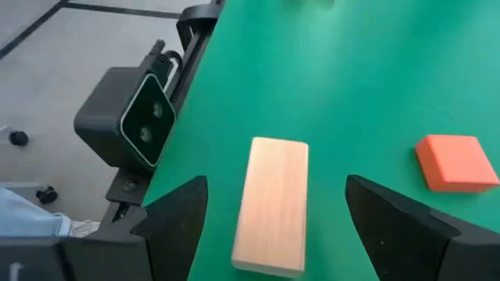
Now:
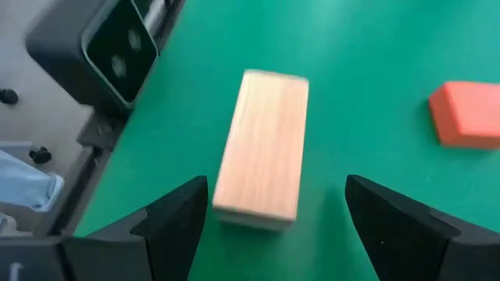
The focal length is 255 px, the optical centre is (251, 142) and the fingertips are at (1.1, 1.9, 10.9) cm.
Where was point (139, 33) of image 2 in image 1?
[161, 104]
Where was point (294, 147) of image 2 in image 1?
[298, 203]
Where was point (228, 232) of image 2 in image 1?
[242, 275]
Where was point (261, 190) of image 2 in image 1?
[272, 243]
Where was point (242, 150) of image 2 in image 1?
[255, 206]
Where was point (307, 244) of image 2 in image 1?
out of view
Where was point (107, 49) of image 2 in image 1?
[137, 122]
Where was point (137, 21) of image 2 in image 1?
[161, 94]
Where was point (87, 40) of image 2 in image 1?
[123, 118]
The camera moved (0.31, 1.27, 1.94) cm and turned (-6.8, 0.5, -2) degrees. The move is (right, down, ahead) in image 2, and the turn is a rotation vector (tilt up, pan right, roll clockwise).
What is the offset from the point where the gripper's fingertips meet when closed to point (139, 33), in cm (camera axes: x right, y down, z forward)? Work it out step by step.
In image 1: (161, 104)
Lens distortion: small
With the camera's turn undone = (161, 104) rotated by (6.8, -0.5, 2) degrees = (158, 69)
Parallax in y = 69 - 33 = 36 px
Pixels from centre = 69 - 142 = -73 px
Depth = (focal length * move down - pixels from centre * move ahead) / parallax = (255 * 1.27 - (-73) * 1.94) / 36 = (323.85 - (-141.62)) / 36 = 465.47 / 36 = 12.9 cm
Right of the camera = (x - centre x) * depth / focal length = (139 - 251) * 12.9 / 255 = -5.7 cm
Down from the camera = (y - centre y) * depth / focal length = (33 - 142) * 12.9 / 255 = -5.5 cm
From the fingertips = (right, down, depth) - fingertips = (-5.7, -5.5, 12.9) - (1.1, 1.9, 10.9) = (-6.8, -7.4, 2.0) cm
Between the fingers? no
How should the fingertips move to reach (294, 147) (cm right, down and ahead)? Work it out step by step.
In image 1: (298, 203)
Lens distortion: small
With the camera's turn undone = (298, 203) rotated by (6.8, -0.5, 2) degrees = (293, 173)
Parallax in y = 173 - 147 = 26 px
Pixels from centre = 173 - 142 = 31 px
Depth = (focal length * move down - pixels from centre * move ahead) / parallax = (255 * 1.27 - 31 * 1.94) / 26 = (323.85 - 60.14) / 26 = 263.71 / 26 = 10.1 cm
Right of the camera = (x - centre x) * depth / focal length = (294 - 251) * 10.1 / 255 = 1.7 cm
Down from the camera = (y - centre y) * depth / focal length = (147 - 142) * 10.1 / 255 = 0.2 cm
From the fingertips = (right, down, depth) - fingertips = (1.7, 0.2, 10.1) - (1.1, 1.9, 10.9) = (0.6, -1.7, -0.8) cm
Between the fingers? maybe
